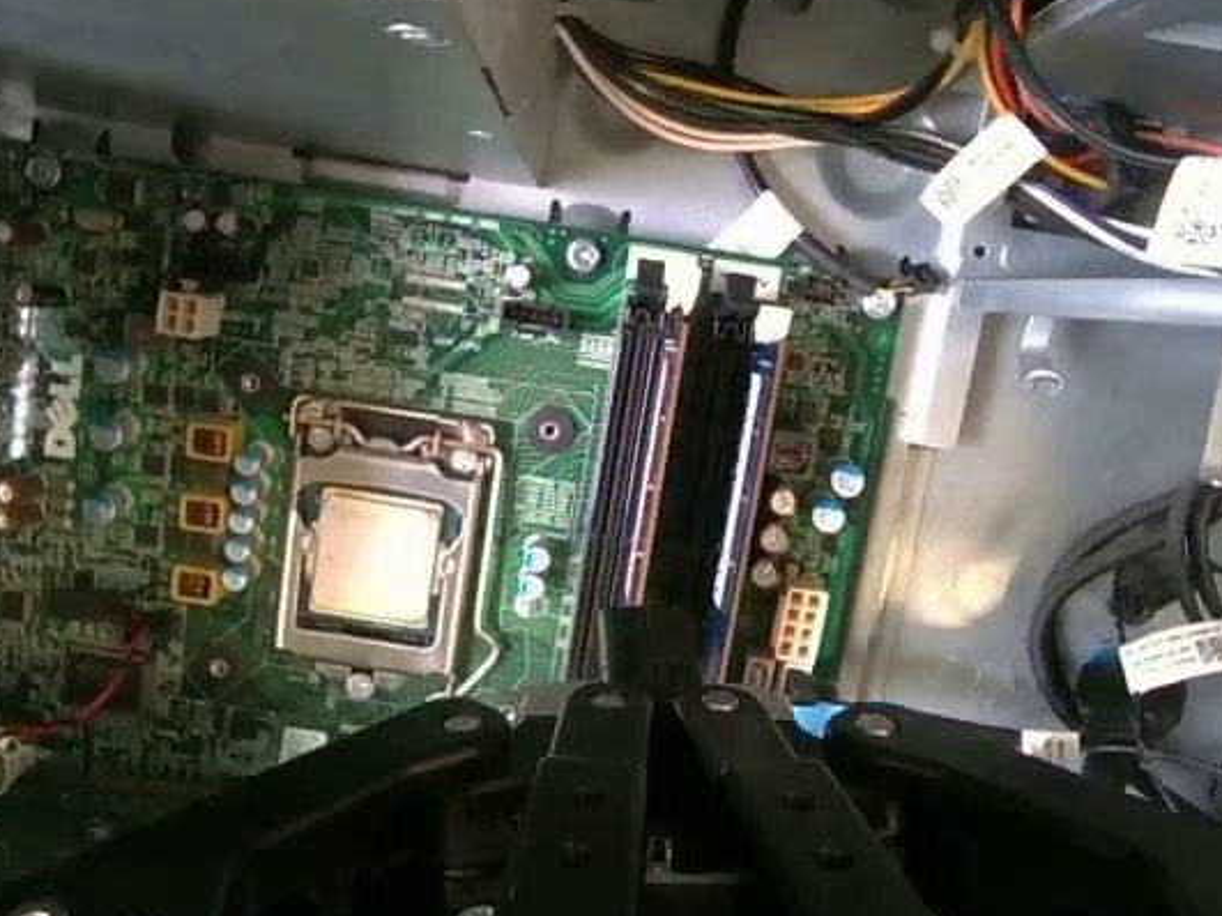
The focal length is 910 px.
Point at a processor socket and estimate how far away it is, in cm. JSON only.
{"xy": [396, 491], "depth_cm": 22.4}
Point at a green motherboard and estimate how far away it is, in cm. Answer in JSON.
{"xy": [279, 429], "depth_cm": 22.6}
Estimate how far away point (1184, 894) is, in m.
0.077
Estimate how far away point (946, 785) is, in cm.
10.0
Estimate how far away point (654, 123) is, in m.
0.209
